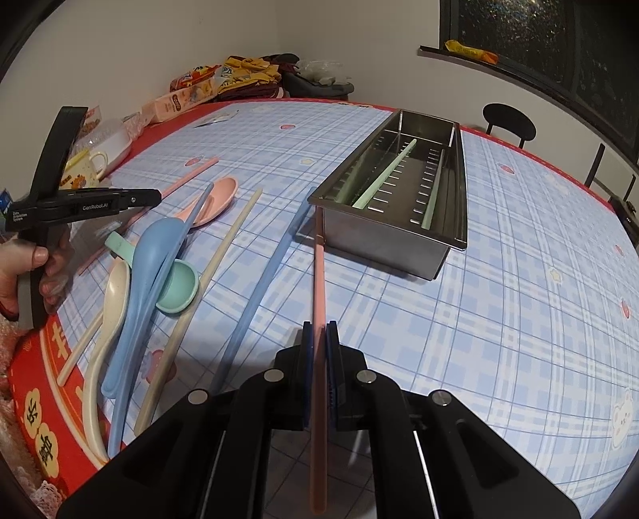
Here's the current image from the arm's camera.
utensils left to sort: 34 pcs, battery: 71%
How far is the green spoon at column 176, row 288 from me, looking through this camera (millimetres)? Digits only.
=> 144
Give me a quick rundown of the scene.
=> A round table with a blue checked cloth and red edging holds a pile of colourful spoons and sticks on the left and a metal tray further back. A black gripper in the foreground is holding a pink stick, and a hand on the left holds another black tool. Bags and assorted items are heaped at the far edge of the table, near a wall and a dark window.
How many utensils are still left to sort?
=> There are 34 utensils left to sort.
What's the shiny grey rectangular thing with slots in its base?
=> It's a metal tray, probably a drainer for utensils.
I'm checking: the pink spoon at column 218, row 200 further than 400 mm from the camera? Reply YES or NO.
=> NO.
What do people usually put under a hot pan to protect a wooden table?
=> A trivet
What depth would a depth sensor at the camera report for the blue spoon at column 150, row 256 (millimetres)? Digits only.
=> 144
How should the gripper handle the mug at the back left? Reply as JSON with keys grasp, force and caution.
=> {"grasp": "by the handle or rim, from a clear side", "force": "gentle but firm", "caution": "keep it upright in case it holds liquid and avoid the clutter around it"}
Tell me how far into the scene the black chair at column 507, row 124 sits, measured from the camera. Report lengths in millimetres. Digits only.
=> 643
